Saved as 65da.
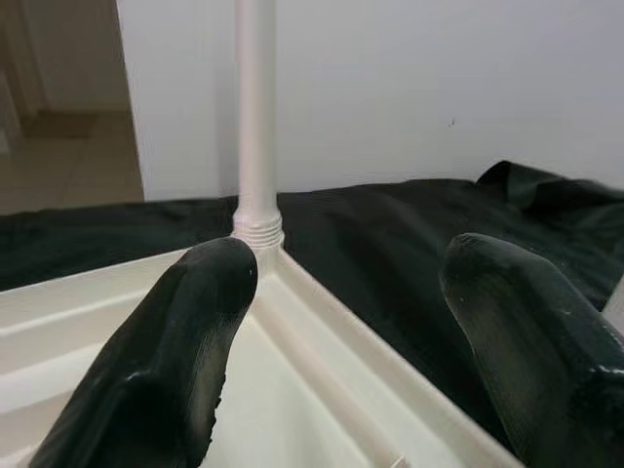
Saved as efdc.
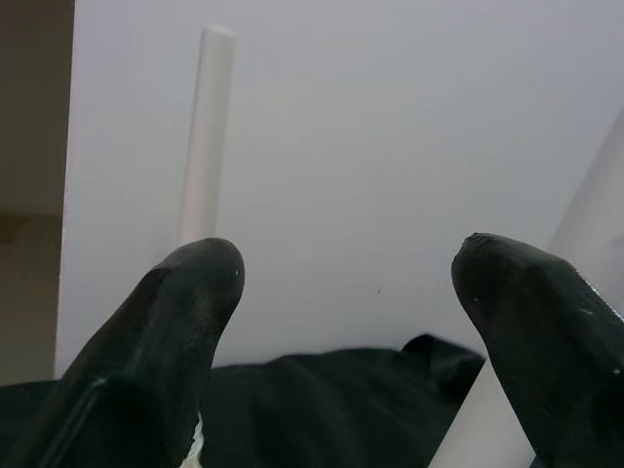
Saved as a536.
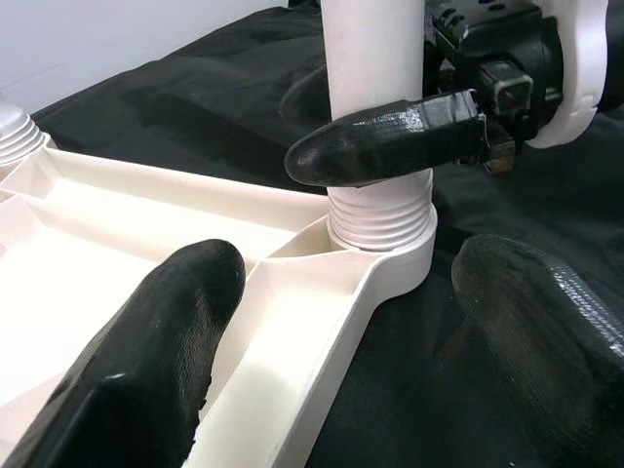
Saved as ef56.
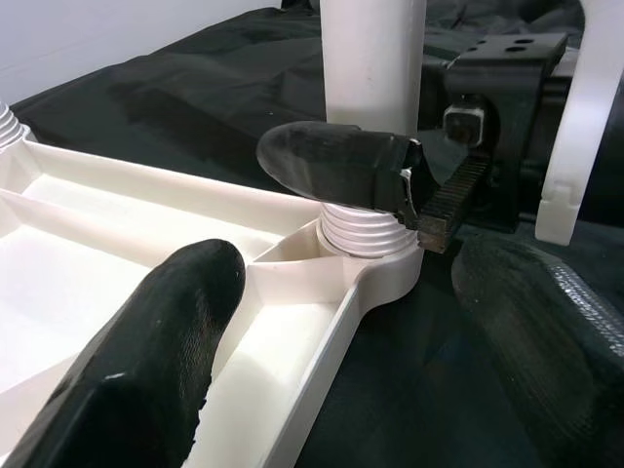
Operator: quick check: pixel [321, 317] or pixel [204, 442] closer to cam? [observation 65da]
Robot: Pixel [204, 442].
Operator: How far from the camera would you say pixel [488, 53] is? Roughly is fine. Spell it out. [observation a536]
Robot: Five inches.
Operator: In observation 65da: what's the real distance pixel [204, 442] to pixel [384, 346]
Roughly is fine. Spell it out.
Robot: Nine inches.
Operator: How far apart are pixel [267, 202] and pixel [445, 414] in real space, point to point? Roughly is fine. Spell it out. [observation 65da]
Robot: Nine inches.
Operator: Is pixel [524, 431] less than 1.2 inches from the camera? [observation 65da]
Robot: No.
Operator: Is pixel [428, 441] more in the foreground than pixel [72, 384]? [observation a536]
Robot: No.
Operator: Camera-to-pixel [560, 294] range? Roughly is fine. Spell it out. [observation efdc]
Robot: Three inches.
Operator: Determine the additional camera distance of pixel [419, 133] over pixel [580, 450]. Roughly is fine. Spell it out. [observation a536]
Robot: Three inches.
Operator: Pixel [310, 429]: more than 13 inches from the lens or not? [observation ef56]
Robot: No.
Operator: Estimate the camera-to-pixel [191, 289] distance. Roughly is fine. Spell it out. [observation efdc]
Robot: Three inches.
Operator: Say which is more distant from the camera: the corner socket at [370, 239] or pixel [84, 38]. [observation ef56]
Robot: Pixel [84, 38].
